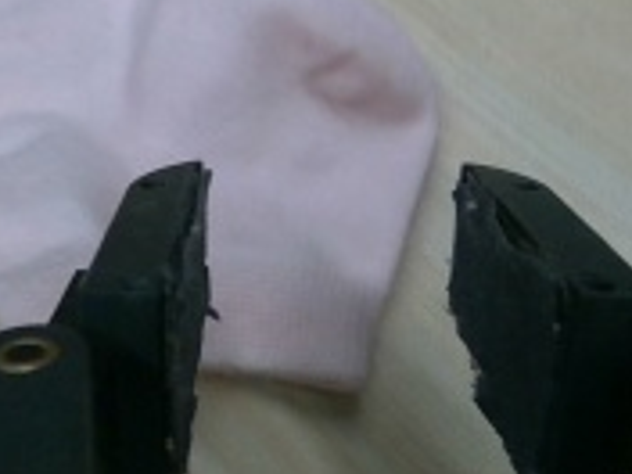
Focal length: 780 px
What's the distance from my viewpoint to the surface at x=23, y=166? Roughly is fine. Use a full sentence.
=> The distance between the lens and the surface at x=23, y=166 is 148 mm.
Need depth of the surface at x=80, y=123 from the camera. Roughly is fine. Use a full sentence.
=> The range from the camera to the surface at x=80, y=123 is 153 mm.
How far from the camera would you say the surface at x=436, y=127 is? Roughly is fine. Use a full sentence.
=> Measured from the camera, the surface at x=436, y=127 is 149 mm away.
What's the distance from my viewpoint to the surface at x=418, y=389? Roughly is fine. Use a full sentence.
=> The surface at x=418, y=389 sits 134 mm from the camera.
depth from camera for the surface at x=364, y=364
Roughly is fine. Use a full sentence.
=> Measured from the camera, the surface at x=364, y=364 is 135 mm away.
